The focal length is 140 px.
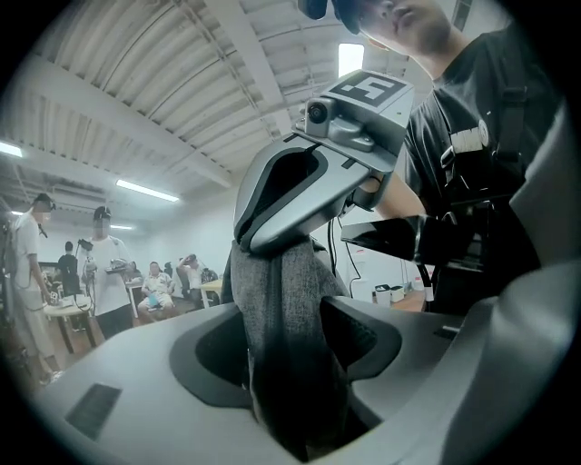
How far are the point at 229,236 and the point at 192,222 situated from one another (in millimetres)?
1094

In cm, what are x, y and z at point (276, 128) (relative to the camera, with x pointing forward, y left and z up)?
(179.1, 14.9, 153.9)

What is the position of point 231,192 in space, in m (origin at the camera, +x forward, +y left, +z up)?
(2.696, 1.126, 0.787)

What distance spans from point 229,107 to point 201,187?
209.5cm

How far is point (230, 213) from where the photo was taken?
2.69m

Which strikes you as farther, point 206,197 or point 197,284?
point 206,197

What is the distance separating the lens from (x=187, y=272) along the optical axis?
2072mm

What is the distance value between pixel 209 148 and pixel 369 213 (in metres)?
2.91

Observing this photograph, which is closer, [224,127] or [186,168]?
[224,127]

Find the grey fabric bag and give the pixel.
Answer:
(282,281)

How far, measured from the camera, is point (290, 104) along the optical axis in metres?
1.15

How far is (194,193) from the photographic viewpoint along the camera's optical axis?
289.7cm

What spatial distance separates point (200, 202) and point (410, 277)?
4654 millimetres

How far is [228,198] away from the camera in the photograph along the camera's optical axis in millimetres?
2707

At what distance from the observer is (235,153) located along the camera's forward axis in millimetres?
2165

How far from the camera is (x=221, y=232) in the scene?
8.871 feet

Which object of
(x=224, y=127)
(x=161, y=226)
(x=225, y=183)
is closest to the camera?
(x=224, y=127)

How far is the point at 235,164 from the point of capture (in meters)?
2.49
